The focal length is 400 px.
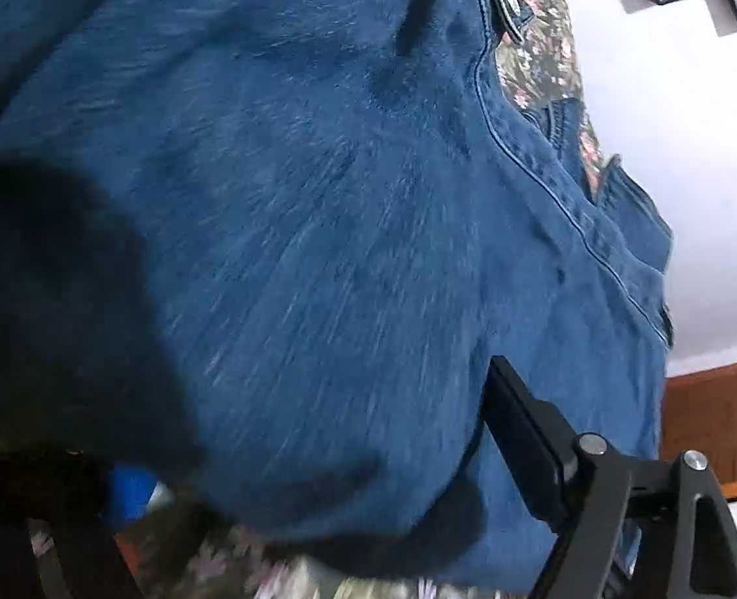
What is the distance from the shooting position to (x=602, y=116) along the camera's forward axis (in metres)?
1.162

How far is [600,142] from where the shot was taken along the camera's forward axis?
1236 millimetres

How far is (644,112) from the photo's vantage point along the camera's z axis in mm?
1071

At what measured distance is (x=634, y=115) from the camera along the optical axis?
1.099 meters

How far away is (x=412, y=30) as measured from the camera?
0.340 feet

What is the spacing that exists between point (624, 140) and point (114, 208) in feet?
5.257

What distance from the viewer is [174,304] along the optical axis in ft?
0.212

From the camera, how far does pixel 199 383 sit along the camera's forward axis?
0.221 feet

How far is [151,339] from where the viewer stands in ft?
0.204

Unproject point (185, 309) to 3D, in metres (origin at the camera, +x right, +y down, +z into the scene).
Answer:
(-0.032, 0.002, 0.066)

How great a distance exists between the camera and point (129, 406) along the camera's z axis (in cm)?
6.1

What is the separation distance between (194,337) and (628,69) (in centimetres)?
151.9

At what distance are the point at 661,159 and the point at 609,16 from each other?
570 mm

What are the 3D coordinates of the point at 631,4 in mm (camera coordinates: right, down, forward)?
(885, -897, 820)

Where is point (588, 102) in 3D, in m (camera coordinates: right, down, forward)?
(0.799, -0.666, 1.147)
